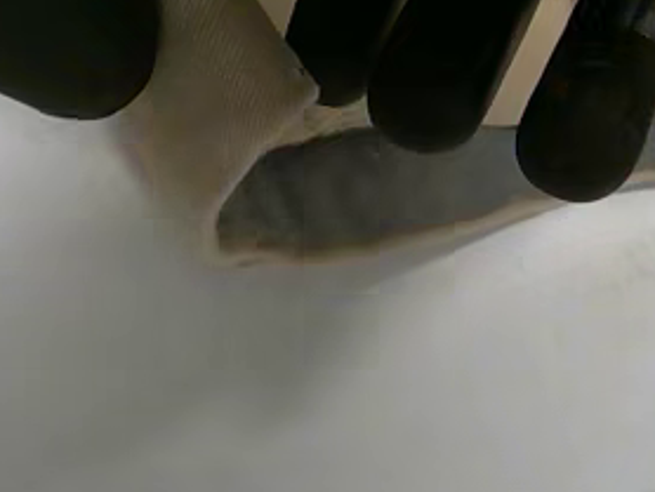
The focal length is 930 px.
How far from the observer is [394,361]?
23.3 centimetres

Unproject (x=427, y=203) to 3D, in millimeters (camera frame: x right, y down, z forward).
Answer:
(27, -12, 249)

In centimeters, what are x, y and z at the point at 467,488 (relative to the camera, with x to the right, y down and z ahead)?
(3.4, 5.8, 23.1)

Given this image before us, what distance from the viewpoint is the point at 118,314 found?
20.9cm

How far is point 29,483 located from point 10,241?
0.170ft

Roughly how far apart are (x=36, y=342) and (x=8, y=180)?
37mm

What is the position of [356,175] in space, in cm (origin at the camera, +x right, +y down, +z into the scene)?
(0.8, -1.9, 24.2)

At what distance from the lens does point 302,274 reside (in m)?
0.230

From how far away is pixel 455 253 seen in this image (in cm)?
25.1

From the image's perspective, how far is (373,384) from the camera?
229mm

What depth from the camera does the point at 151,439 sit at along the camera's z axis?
8.04 inches

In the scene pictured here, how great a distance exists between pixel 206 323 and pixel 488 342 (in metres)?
0.077

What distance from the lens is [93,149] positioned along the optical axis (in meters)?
0.217

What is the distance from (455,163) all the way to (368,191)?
0.099 feet

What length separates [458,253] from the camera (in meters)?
0.252

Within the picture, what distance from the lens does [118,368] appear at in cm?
20.6

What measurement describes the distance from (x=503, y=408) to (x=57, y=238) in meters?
0.119
